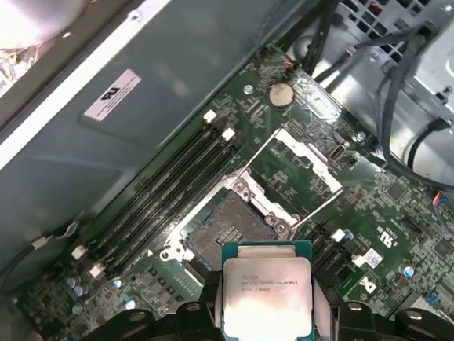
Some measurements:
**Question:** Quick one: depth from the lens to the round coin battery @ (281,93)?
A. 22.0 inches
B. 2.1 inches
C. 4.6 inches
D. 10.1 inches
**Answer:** D

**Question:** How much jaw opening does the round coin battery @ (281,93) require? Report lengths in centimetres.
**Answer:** 2.1 centimetres

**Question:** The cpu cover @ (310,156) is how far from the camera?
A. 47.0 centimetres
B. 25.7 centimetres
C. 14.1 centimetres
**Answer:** B

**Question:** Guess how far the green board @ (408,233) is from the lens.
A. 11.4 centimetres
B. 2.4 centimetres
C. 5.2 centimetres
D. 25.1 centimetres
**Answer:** D

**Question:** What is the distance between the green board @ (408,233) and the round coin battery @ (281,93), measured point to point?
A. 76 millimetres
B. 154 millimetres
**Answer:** B

